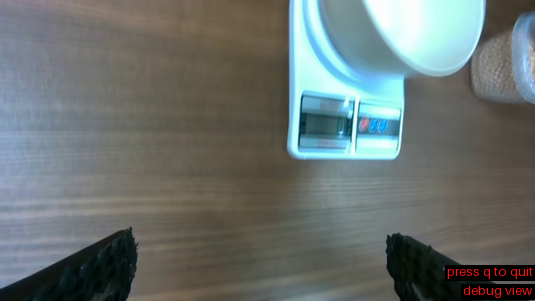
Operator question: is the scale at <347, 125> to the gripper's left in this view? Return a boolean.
false
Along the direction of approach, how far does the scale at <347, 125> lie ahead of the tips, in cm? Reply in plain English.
The gripper's remaining advance to be level with the scale at <347, 125> is 19.7 centimetres.
